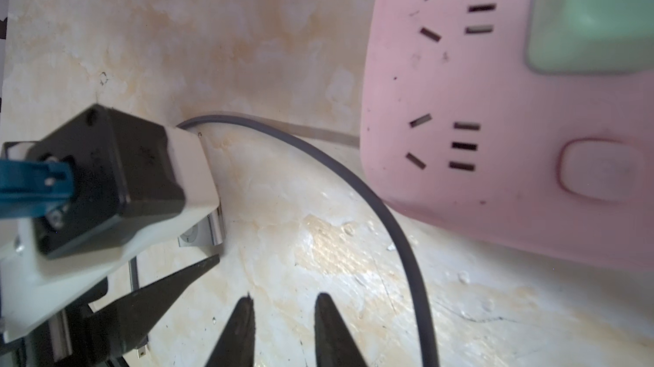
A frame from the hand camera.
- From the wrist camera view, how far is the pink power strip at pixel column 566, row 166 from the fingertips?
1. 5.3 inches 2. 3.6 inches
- 2
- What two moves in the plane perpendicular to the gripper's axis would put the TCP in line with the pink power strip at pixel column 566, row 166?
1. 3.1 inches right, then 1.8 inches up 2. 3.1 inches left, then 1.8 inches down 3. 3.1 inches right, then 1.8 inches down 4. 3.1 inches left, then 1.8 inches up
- 1
